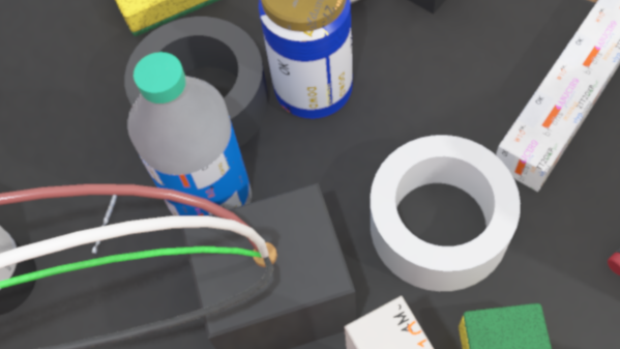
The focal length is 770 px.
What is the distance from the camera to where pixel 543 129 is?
0.62m

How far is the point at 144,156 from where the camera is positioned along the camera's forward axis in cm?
52.9

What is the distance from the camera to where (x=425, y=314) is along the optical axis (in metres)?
0.59

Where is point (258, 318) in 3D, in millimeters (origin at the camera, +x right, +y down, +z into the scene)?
(-34, 94, 507)

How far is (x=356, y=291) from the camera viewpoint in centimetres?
60.6

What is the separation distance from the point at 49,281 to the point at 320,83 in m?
0.27

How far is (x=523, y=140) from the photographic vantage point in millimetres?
615

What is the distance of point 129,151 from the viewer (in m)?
0.68

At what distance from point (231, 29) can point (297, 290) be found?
10.28 inches

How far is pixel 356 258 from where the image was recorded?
61.9cm

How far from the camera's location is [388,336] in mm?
408

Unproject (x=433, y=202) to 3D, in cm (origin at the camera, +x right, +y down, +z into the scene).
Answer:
(10.2, 2.3, 63.6)

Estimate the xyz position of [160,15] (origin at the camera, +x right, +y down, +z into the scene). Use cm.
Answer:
(-13.8, -14.8, 72.2)

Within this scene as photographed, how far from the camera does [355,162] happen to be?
0.66 metres
